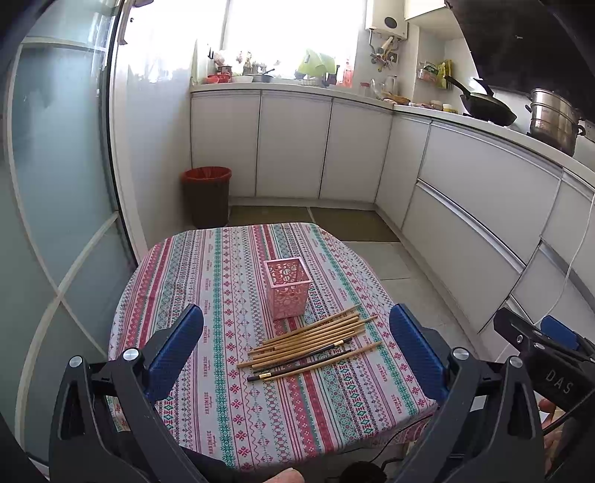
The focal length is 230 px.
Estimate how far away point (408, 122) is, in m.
1.028
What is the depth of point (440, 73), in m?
1.059
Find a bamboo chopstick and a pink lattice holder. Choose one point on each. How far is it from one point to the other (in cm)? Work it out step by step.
Bamboo chopstick: pixel (370, 346), depth ≈ 40.1 cm
Pink lattice holder: pixel (288, 297), depth ≈ 42.0 cm
Gap in the image plane ≈ 18.9 cm
Depth gap = 42.0 − 40.1 = 1.9 cm
Total distance = √(gap in the image plane² + depth gap²) = √(18.9² + 1.9²) = 19.0 cm
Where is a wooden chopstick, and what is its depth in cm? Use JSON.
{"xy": [271, 346], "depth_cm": 39.2}
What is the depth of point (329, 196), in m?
1.455
